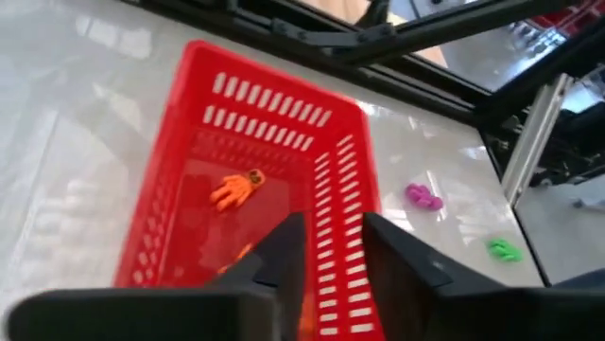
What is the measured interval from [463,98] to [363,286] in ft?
1.13

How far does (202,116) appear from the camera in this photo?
186 mm

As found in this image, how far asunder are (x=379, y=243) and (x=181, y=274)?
11.0 centimetres

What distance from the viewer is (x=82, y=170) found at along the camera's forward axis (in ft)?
0.51

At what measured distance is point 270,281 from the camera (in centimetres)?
6.1

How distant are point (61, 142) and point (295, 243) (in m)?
0.15

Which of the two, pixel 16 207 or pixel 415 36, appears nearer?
pixel 16 207

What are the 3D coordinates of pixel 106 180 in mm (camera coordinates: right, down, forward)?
(-105, 4, 160)

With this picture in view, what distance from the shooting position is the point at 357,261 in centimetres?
15.9

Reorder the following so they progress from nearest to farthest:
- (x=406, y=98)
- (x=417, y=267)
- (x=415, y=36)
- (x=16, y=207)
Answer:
(x=417, y=267), (x=16, y=207), (x=415, y=36), (x=406, y=98)

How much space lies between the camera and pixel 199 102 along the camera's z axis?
178mm

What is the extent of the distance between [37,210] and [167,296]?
0.15 meters

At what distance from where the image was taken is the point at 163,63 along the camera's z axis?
0.692ft

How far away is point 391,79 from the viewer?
0.33m

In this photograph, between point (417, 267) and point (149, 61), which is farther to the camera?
point (149, 61)

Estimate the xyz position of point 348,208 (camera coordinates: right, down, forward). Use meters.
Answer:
(0.025, 0.020, 0.176)

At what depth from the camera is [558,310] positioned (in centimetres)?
3.5
